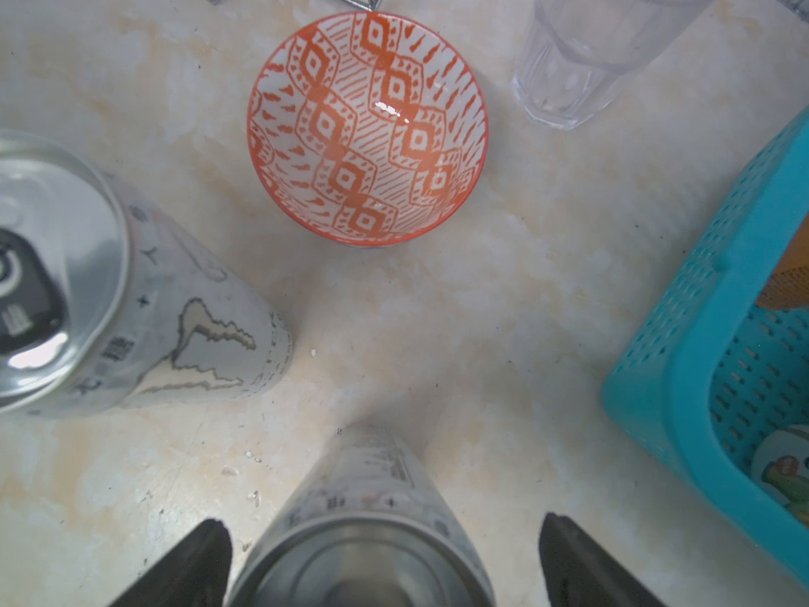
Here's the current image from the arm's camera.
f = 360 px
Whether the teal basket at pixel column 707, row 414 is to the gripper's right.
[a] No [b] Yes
b
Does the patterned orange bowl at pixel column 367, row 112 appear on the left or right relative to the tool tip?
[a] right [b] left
b
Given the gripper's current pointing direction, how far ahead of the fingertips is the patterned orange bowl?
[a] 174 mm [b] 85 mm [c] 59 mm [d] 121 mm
a
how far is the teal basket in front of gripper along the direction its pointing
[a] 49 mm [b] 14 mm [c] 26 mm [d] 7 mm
c
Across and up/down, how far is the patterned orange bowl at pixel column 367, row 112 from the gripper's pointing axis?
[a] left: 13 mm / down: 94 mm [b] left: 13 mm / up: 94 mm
b
